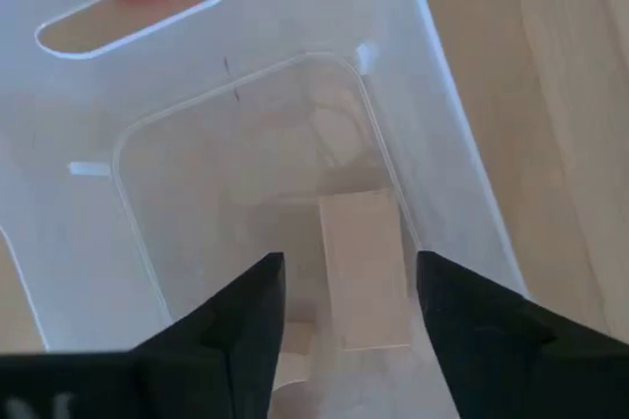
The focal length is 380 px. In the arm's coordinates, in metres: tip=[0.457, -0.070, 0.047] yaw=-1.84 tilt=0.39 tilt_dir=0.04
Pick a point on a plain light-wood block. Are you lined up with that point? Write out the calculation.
Plain light-wood block: at (365, 274)
Where the gripper would land: (354, 255)
Offset right in the picture ≈ 0.004 m
Offset up in the picture ≈ -0.007 m
Picture right, in the arm's axes = (cos(yaw), sin(yaw)) = (cos(-1.84), sin(-1.84)) = (-0.266, -0.964)
Picture up, in the arm's axes = (-sin(yaw), cos(yaw)) = (0.964, -0.266)
Move = offset right × picture right + offset up × picture up = 0.004 × (-0.266, -0.964) + (-0.007) × (0.964, -0.266) = (-0.008, -0.002) m
Target = tip + move = (0.457, -0.070) + (-0.008, -0.002) = (0.449, -0.072) m
Distance to move = √((-0.008)² + (-0.002)²) = 0.008 m
Lined up (within 0.02 m)? 0.008 < 0.02, so yes
